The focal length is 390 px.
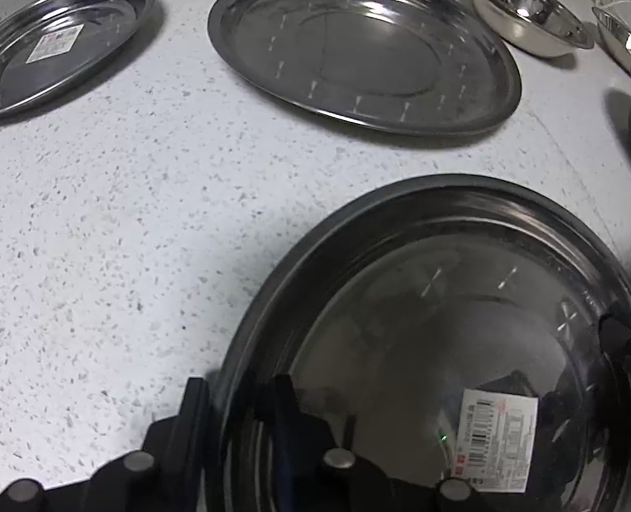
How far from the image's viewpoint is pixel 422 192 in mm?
135

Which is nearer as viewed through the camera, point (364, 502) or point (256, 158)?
point (364, 502)

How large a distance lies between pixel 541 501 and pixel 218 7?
31.9cm

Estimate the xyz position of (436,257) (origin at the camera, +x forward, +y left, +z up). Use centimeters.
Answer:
(14.4, -4.6, 0.0)

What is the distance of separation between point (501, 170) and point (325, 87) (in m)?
0.102

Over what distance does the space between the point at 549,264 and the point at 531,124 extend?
10.8 cm

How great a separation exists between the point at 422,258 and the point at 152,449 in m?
0.111

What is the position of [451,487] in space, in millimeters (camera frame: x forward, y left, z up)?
(70, -32, -49)

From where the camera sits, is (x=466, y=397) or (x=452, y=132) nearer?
(x=466, y=397)

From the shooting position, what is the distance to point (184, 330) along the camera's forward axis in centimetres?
13.9

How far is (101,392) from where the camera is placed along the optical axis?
125 millimetres

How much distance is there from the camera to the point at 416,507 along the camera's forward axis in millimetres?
69

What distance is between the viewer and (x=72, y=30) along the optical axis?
21.8cm

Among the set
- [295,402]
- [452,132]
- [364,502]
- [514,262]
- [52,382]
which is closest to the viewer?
[364,502]

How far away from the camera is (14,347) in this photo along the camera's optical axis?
126mm

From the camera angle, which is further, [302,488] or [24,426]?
[24,426]

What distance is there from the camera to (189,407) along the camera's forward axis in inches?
3.77

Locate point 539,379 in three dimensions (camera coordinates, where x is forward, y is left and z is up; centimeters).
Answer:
(13.8, -9.7, -4.8)

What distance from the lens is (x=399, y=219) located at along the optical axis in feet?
0.449

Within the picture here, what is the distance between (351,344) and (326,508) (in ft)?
0.224

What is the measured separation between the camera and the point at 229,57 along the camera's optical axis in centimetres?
19.1

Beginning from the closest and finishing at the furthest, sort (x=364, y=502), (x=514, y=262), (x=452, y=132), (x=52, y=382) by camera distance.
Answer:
(x=364, y=502)
(x=52, y=382)
(x=514, y=262)
(x=452, y=132)

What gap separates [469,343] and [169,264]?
12.3 centimetres
